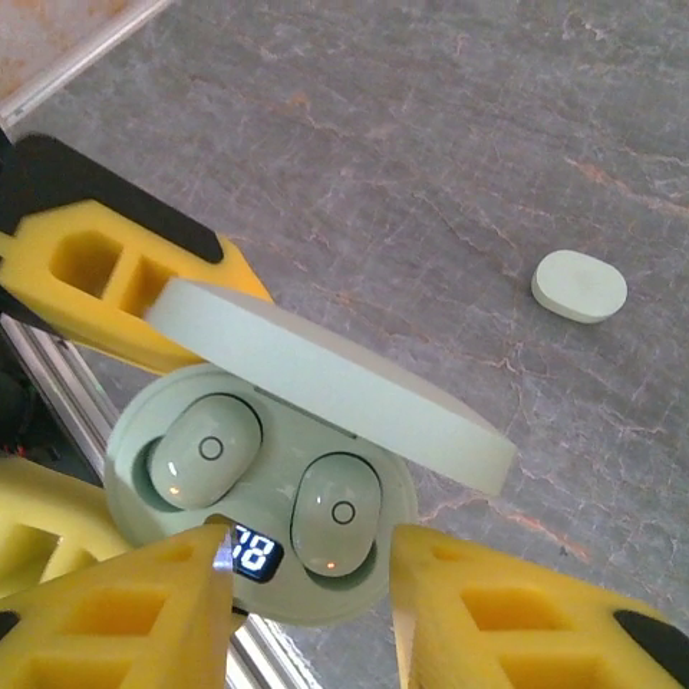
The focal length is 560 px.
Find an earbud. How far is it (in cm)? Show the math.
Pixel: (210, 445)
Endpoints: (164, 499), (246, 405)
Apparent span = √((246 − 164)² + (499 − 405)²) = 125 px
True span ≈ 2.2 cm
Depth = focal length × true span / apparent span = 560 × 2.2 / 125 = 9.9 cm
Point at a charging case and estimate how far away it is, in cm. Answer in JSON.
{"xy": [325, 398], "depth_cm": 7.1}
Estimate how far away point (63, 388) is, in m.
0.437
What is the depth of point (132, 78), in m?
0.506
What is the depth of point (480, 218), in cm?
42.3
